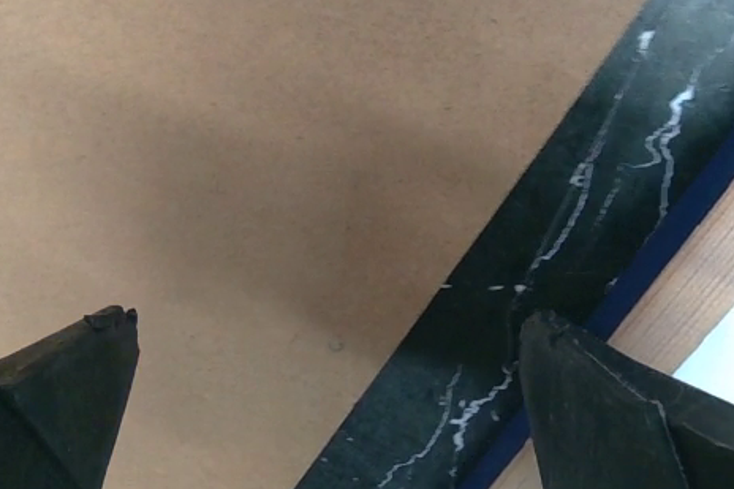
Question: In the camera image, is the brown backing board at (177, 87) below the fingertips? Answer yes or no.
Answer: No

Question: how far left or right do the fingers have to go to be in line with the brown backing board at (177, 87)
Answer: 3.4 cm to the left

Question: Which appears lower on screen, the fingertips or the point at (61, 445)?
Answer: The point at (61, 445)

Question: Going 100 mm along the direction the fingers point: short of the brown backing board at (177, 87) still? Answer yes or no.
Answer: No

